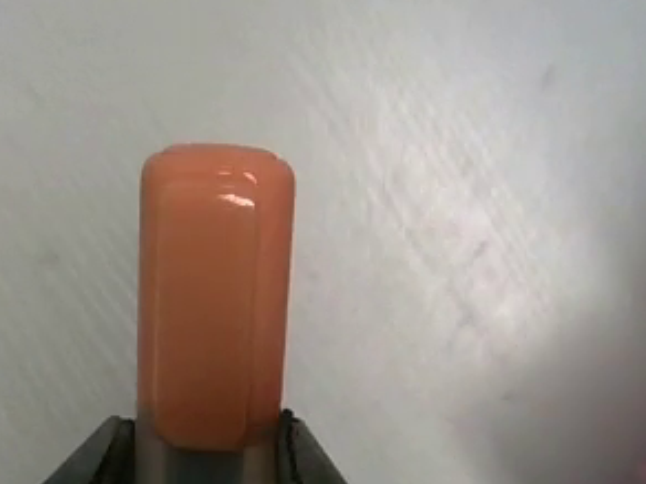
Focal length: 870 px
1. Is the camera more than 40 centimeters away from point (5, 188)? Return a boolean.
false
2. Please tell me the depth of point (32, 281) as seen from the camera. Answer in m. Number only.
0.237
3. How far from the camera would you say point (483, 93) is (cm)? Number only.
23.8
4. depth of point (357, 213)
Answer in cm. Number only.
23.7
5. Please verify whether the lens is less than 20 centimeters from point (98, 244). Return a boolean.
false
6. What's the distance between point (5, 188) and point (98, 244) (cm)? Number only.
3.1
